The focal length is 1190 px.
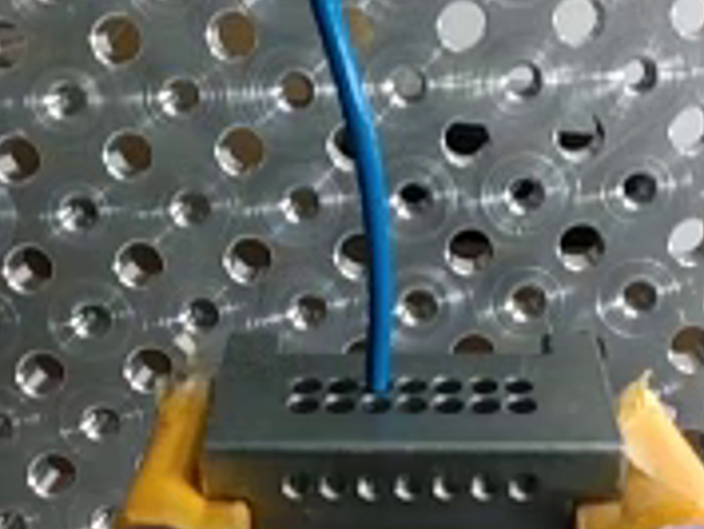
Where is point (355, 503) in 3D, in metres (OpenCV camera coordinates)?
(0.000, 0.024, 0.119)

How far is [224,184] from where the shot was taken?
0.703ft

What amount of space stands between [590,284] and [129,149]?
0.284 ft

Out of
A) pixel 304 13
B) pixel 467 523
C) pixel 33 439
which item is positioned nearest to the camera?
pixel 467 523

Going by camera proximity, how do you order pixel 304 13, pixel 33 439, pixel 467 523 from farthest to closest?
1. pixel 33 439
2. pixel 304 13
3. pixel 467 523

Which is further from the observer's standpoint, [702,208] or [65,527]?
[65,527]

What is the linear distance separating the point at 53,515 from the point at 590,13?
0.14 m

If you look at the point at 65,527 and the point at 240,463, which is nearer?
the point at 240,463

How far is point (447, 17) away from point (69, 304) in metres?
0.09

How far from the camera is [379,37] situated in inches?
8.14

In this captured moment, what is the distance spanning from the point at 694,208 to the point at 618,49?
1.24 inches

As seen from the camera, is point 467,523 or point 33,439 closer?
point 467,523

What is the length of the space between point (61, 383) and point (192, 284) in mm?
32

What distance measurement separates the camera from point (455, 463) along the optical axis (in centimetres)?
11.8

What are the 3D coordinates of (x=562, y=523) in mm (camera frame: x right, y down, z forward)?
(21, 25, 117)

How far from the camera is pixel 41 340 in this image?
0.22 m

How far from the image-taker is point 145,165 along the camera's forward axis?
0.22 meters

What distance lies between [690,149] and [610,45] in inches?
0.93

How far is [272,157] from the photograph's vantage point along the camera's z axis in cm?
21.3

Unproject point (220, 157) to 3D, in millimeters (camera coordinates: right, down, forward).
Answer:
(-23, -19, 214)

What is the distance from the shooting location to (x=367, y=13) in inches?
8.11

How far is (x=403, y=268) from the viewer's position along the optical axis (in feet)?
0.71

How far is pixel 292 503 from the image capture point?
0.12m
